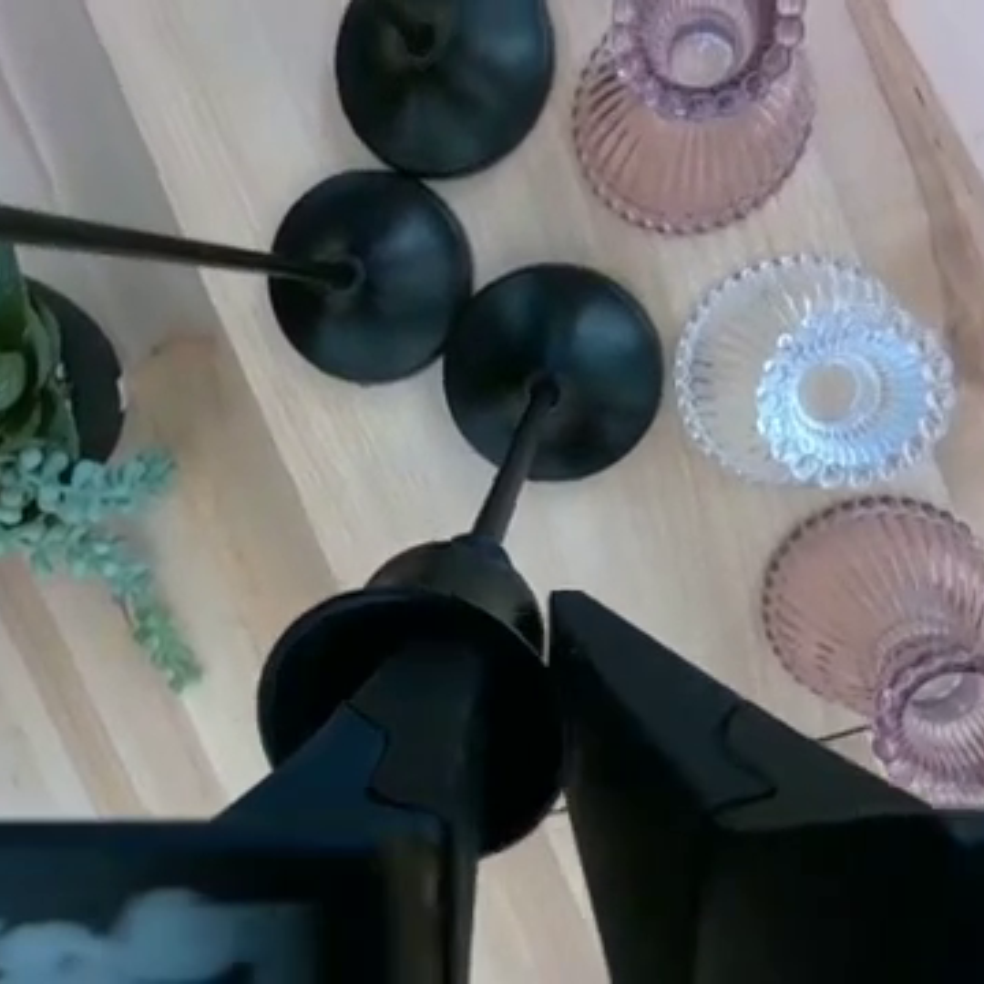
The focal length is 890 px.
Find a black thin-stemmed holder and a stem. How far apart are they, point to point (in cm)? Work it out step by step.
Black thin-stemmed holder: pixel (441, 58), depth ≈ 26.1 cm
Stem: pixel (545, 394), depth ≈ 26.4 cm
Gap across the image ≈ 10.3 cm
Depth gap = 26.4 − 26.1 = 0.3 cm
Distance = √(gap across the image² + depth gap²) = √(10.3² + 0.3²) = 10.3 cm
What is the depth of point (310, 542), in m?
0.369
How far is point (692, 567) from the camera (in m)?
0.291
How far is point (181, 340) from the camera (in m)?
0.367
